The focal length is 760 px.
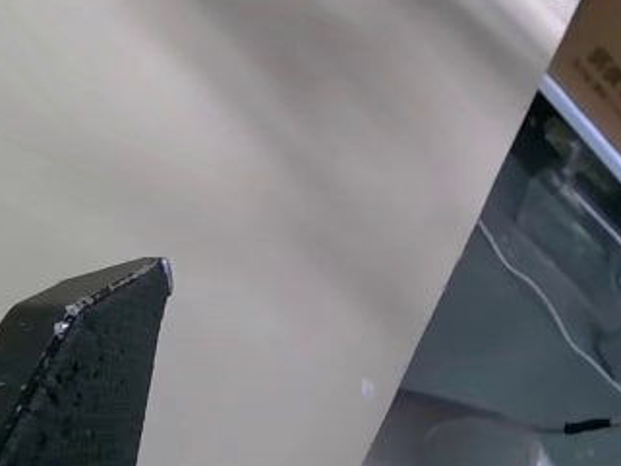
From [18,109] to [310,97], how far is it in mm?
92

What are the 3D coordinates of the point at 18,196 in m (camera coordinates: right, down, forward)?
(-0.059, -0.008, 0.159)

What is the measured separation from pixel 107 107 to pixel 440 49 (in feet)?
0.528

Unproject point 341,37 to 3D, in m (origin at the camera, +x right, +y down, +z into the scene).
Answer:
(0.011, -0.068, 0.263)

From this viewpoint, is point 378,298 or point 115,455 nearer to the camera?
point 115,455

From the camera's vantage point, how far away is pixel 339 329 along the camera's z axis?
195 mm

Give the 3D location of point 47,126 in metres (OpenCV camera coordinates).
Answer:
(-0.058, -0.024, 0.172)

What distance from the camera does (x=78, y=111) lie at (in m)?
0.180

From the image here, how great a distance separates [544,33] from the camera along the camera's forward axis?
380 mm

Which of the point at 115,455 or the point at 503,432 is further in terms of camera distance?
the point at 503,432

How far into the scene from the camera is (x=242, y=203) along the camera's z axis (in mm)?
196

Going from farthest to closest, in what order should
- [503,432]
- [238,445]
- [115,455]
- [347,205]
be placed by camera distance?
[503,432] > [347,205] > [238,445] > [115,455]

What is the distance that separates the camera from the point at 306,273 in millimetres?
198

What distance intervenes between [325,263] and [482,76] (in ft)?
0.486

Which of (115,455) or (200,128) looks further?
(200,128)

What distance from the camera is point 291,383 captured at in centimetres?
17.8

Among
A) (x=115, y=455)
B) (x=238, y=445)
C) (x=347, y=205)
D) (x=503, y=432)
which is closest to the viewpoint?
(x=115, y=455)

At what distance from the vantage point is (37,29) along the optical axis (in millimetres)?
185

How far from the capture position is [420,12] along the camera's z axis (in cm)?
30.8

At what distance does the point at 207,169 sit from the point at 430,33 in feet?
0.480

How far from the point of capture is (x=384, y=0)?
294 millimetres

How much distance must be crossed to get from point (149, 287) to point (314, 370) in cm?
9.2

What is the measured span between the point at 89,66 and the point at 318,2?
0.103 metres
